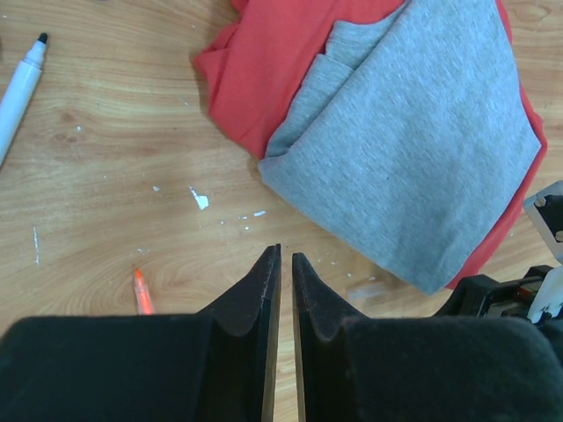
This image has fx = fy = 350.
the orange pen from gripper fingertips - 116 mm
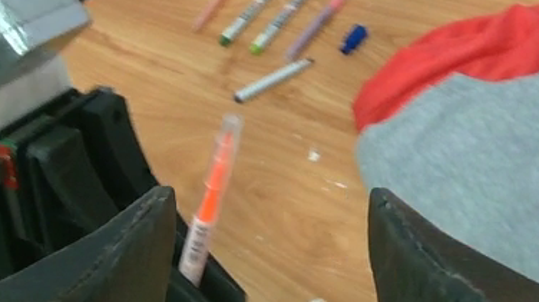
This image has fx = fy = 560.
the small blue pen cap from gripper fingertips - 416 mm
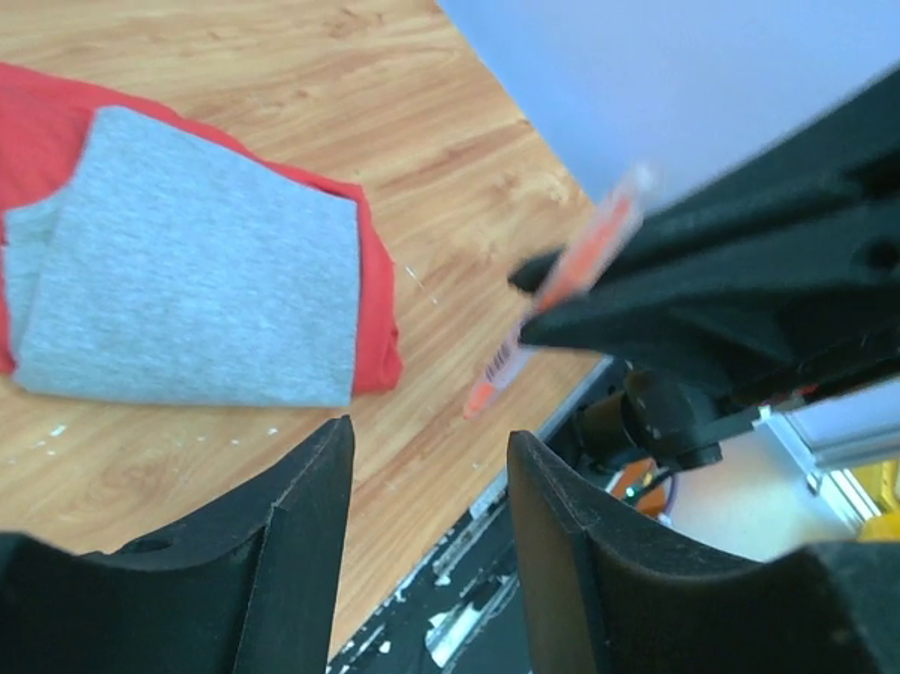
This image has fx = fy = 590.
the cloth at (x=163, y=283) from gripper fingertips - 274 mm
